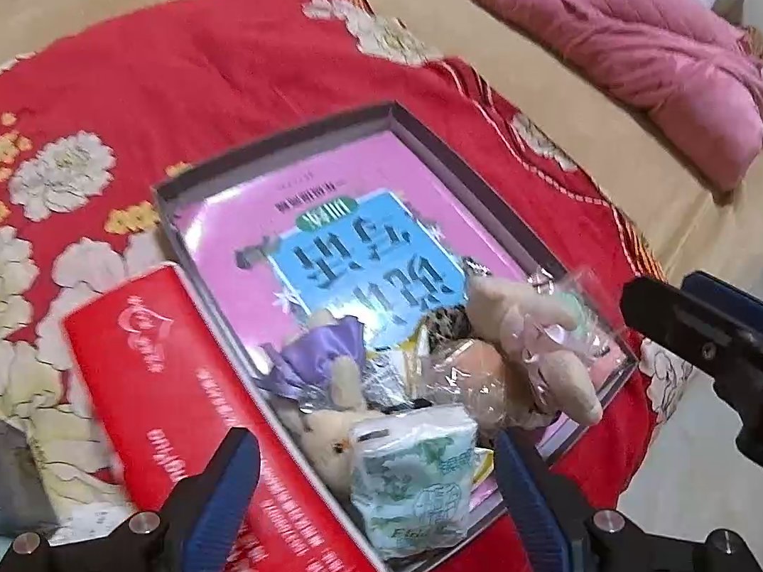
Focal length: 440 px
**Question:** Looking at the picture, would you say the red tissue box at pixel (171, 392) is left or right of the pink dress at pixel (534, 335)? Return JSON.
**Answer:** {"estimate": "left"}

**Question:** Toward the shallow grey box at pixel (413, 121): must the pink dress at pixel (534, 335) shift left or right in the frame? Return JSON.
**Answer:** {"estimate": "left"}

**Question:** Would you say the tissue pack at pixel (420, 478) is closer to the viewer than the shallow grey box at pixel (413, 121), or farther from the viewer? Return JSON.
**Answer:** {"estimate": "closer"}

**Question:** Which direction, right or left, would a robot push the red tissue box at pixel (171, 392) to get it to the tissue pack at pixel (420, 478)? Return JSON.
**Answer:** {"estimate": "right"}

